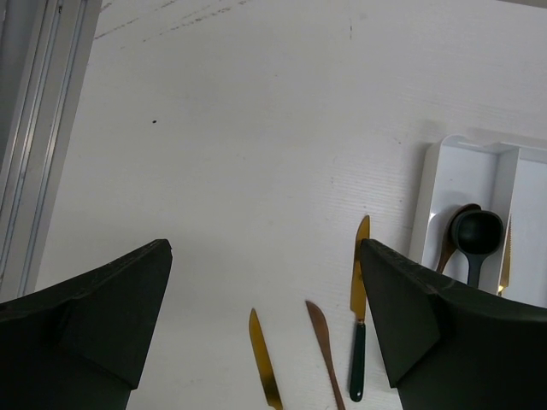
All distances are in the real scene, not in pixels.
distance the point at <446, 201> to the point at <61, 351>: 37.2 centimetres.
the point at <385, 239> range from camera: 36.4 centimetres.
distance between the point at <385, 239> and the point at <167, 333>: 26.2 centimetres.
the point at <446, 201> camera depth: 36.1 centimetres.
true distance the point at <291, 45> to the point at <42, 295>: 36.8 centimetres.
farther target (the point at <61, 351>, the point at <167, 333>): The point at <167, 333>.
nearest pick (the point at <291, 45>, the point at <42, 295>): The point at <42, 295>.
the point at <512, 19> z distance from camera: 36.9 centimetres.
